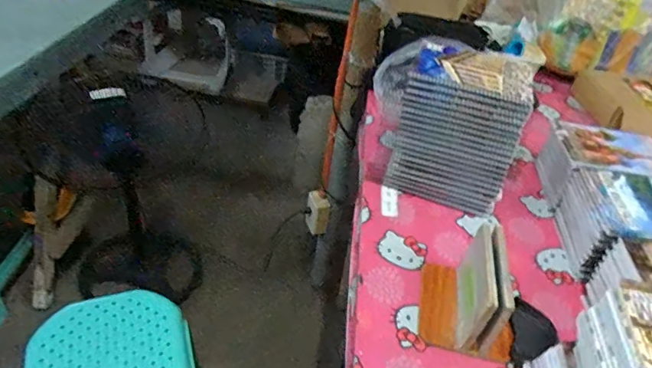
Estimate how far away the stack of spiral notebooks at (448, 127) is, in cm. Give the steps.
Edge pixels: (482, 51), (432, 201)
Physical size ≈ 29.0 cm
Apparent size = √((482 − 432)² + (201 − 51)²) = 158 px
Focal length ≈ 460 px
Distance = focal length × physical size / apparent size = 460 × 29.0 / 158 = 84.4 cm
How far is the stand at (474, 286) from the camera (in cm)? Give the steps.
Edge pixels: (484, 221), (484, 357)
Physical size ≈ 19.1 cm
Apparent size = 357 − 221 = 136 px
Distance = focal length × physical size / apparent size = 460 × 19.1 / 136 = 64.6 cm
